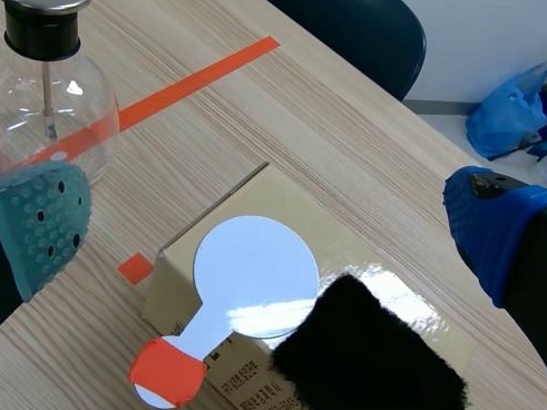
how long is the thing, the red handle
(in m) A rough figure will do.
0.03
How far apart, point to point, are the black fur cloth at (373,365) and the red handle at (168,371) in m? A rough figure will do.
0.10
